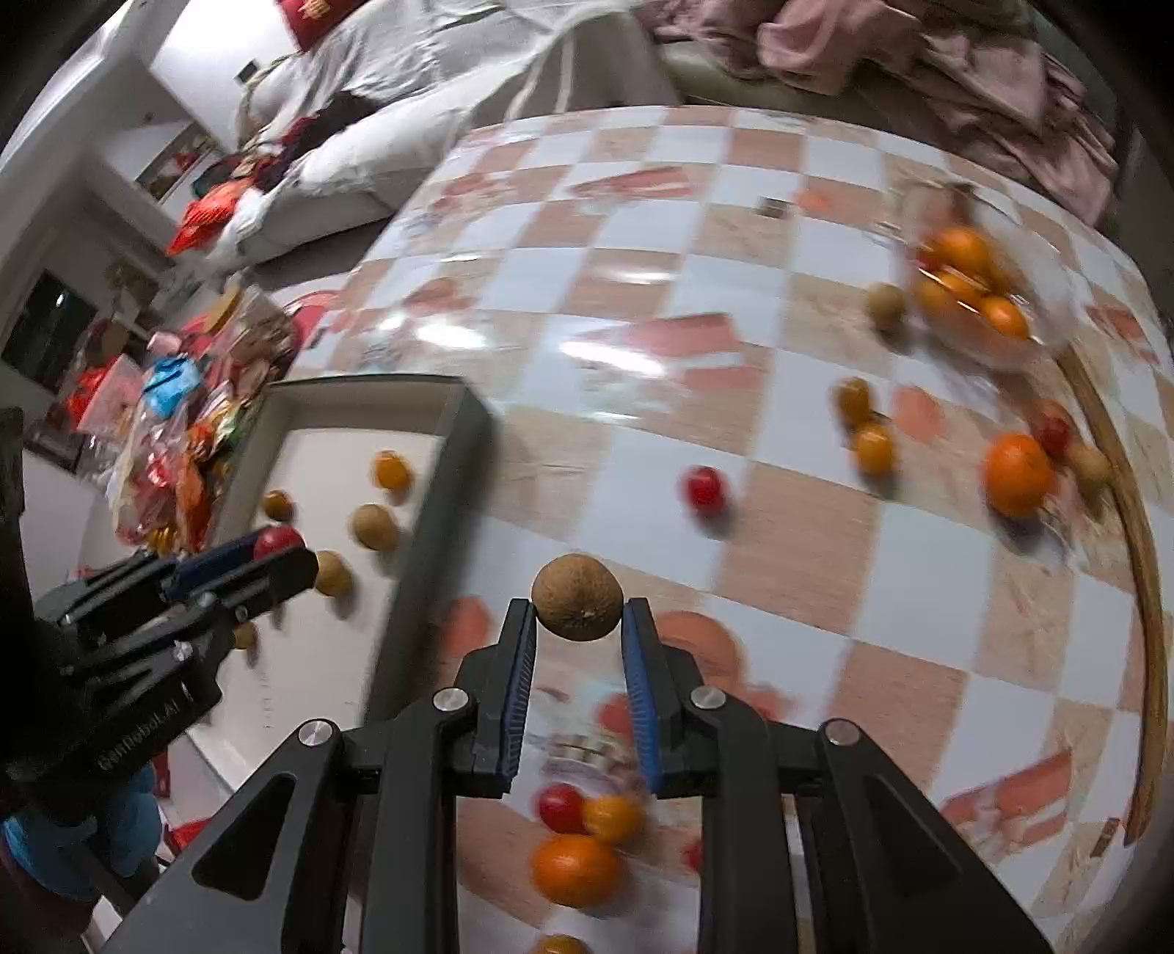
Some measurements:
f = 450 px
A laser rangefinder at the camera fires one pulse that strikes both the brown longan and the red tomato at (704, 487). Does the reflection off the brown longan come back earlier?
Yes
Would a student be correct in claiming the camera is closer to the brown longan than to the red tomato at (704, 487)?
Yes
